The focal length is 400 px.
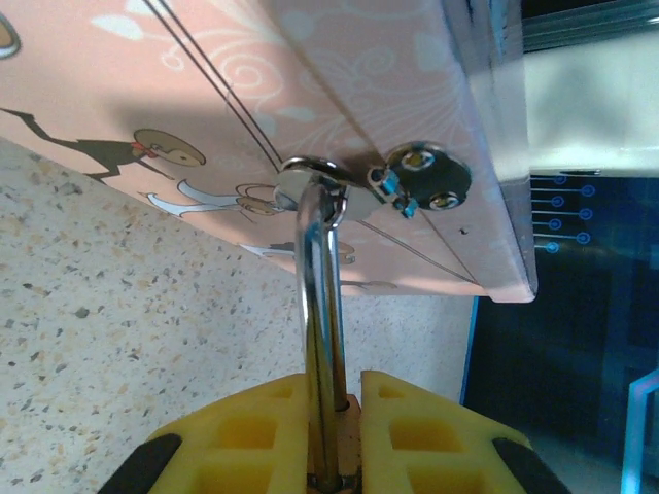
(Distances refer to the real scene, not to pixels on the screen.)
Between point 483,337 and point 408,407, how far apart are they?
0.62 m

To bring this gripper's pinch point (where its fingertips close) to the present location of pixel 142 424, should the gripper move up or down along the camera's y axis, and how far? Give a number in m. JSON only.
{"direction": "down", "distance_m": 0.028}

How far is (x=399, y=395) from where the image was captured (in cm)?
7.9

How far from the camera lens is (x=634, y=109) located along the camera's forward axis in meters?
0.37

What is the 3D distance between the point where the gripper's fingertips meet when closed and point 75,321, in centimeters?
8.1

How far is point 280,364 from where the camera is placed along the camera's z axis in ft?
0.67

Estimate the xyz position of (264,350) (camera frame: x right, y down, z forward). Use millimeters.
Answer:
(-31, 50, 193)

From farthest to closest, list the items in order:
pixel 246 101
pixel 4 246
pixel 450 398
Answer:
1. pixel 450 398
2. pixel 4 246
3. pixel 246 101

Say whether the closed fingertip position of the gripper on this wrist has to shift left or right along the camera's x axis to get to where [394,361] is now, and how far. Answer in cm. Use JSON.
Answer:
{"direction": "right", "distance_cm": 5.4}

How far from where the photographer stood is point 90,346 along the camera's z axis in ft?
0.40

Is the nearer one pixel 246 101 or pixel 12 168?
pixel 246 101

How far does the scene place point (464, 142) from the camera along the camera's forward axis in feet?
0.19

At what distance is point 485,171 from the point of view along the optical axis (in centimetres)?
6.7

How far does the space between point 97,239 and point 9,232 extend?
2.2 centimetres

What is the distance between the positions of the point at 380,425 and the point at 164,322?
10.3 centimetres

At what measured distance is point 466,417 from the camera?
69 millimetres

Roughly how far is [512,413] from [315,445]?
63.4 centimetres

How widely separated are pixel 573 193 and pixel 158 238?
25.67 inches

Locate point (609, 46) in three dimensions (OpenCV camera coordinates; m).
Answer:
(0.267, -0.191, 0.379)

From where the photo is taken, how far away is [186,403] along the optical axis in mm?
156

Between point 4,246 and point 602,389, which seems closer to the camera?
point 4,246

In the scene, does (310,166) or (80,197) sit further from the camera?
(80,197)

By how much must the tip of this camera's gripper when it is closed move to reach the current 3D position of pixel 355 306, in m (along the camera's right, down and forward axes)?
(0.016, 0.006, 0.177)

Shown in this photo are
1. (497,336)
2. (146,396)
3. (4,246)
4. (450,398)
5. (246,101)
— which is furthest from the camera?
(497,336)

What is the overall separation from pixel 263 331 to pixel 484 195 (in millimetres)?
141

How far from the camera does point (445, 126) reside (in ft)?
0.18

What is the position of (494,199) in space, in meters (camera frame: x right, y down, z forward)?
(0.032, -0.009, 0.077)
